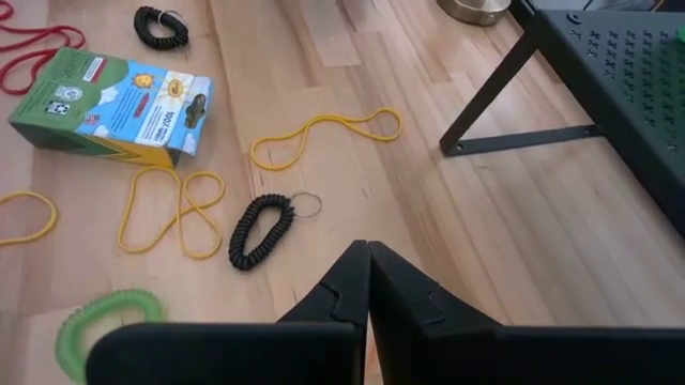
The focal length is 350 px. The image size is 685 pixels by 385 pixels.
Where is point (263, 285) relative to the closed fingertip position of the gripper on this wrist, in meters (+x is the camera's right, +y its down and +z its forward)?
(-0.060, 0.041, 0.119)

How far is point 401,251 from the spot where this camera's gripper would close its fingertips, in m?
0.158

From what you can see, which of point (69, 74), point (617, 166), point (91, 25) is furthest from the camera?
point (617, 166)

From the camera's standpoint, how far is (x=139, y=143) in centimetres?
23.0

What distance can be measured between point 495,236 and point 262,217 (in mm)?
188

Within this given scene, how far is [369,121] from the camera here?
318mm

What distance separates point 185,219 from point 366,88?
0.676ft

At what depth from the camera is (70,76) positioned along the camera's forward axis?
24.2 cm

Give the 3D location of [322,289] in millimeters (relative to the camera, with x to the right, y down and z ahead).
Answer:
(-3, 20, 72)

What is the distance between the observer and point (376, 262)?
0.285ft

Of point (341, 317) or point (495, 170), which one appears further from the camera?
point (495, 170)

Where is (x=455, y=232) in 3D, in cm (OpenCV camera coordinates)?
(9.3, 3.1, 27.9)

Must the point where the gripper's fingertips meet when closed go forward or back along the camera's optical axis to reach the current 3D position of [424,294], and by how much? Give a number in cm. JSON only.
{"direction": "back", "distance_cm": 4.0}

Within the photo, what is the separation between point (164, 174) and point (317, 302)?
22.4 centimetres

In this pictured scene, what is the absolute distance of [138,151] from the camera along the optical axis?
236 mm

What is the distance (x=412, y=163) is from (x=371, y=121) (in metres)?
0.054

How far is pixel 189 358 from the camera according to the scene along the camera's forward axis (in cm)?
3.4

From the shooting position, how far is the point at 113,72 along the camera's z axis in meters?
0.252

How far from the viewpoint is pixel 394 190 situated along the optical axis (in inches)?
11.26

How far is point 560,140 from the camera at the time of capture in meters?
0.359

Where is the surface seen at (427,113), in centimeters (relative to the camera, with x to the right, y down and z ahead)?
(8.6, -7.9, 33.9)

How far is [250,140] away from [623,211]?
0.354 meters

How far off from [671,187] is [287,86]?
0.897 ft

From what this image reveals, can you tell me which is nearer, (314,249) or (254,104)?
(314,249)

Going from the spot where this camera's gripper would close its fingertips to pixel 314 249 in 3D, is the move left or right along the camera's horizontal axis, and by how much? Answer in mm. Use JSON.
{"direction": "left", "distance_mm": 28}

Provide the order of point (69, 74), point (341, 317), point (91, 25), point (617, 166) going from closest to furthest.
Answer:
1. point (341, 317)
2. point (69, 74)
3. point (91, 25)
4. point (617, 166)
